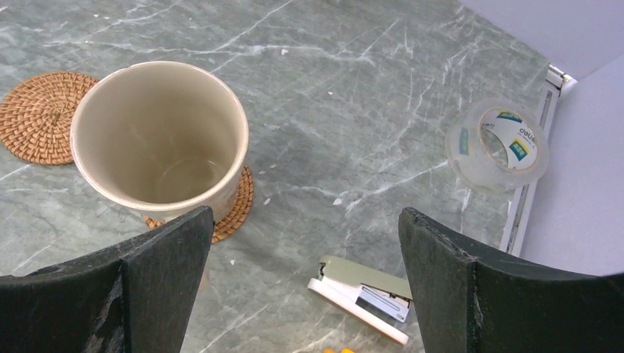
Which one's nearer to the gripper jaws — the cup or the end coaster @ column 40, row 103? Return JSON. -> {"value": "cup"}
